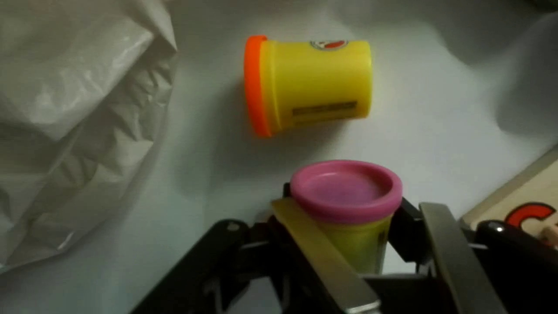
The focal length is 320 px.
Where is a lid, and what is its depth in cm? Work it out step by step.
Position in the image: (346, 189)
Edge pixels: (291, 190), (402, 193)
Span in the image = √((402 − 291)² + (193 − 190)²) = 111 px
True span ≈ 4.6 cm
Depth = focal length × true span ÷ span in the image = 320 × 4.6 ÷ 111 = 13.3 cm
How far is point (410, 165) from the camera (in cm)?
17.9
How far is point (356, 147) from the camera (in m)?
0.184
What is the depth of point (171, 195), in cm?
22.6
